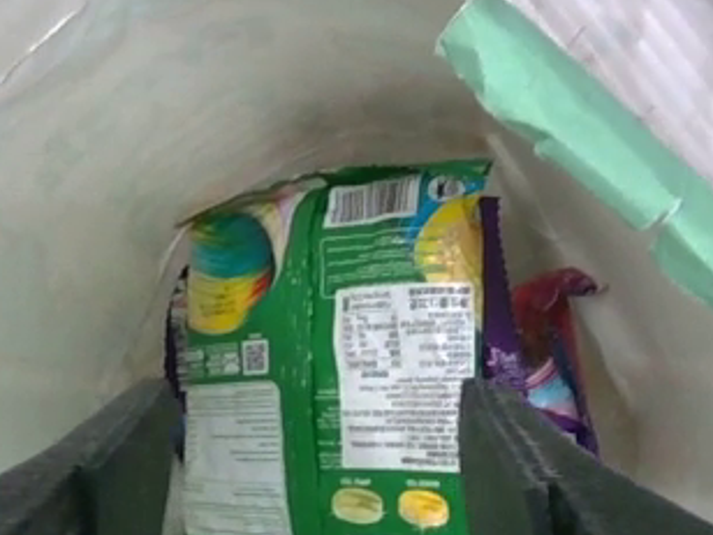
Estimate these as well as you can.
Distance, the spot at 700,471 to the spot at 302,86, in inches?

The spot at 302,86 lies at a distance from the spot at 700,471 of about 7 in.

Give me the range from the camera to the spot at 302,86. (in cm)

Seen from the camera, the spot at 302,86 lies at a depth of 27 cm.

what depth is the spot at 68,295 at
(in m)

The spot at 68,295 is at a depth of 0.30 m.

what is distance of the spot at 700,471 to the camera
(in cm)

Looking through the camera, the spot at 700,471 is about 28 cm away.

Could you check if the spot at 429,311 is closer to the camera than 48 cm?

Yes.

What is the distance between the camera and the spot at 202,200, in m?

Measured from the camera, the spot at 202,200 is 0.34 m away.

